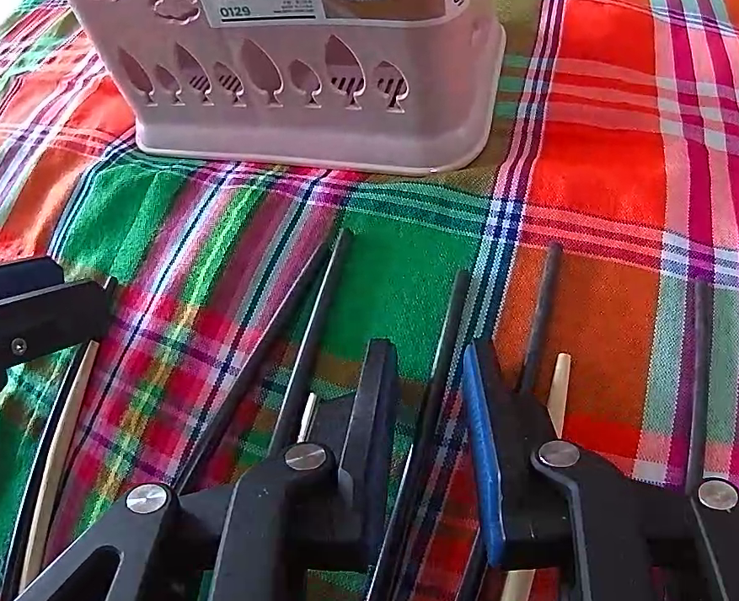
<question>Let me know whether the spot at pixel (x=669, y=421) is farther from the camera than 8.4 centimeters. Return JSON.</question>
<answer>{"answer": true}</answer>
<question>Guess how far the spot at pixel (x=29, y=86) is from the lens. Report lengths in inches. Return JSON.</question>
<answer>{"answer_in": 9.8}</answer>
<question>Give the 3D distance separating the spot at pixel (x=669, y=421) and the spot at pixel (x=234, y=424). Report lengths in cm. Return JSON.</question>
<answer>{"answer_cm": 11.0}</answer>
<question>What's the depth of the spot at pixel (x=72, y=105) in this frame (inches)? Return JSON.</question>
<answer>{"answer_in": 8.6}</answer>
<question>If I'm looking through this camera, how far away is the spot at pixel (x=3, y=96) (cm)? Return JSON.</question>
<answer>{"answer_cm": 24.9}</answer>
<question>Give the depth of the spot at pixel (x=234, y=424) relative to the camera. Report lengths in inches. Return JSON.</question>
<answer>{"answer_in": 5.2}</answer>
